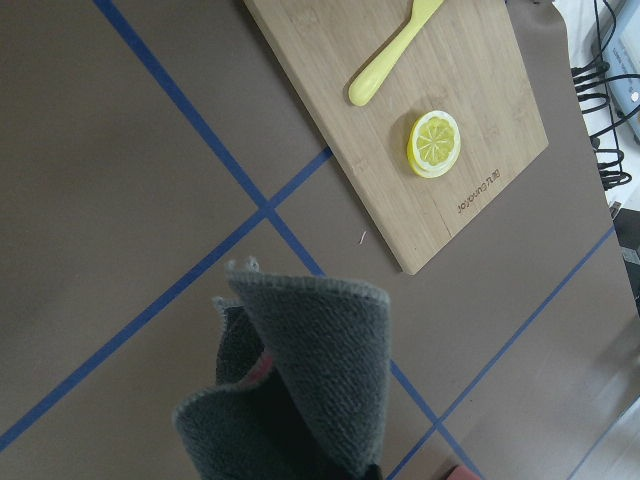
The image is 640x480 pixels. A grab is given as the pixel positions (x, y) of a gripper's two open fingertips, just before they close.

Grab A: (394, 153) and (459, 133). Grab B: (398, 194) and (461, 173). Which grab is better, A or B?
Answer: A

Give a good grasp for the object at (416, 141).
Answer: [[420, 186], [435, 100]]

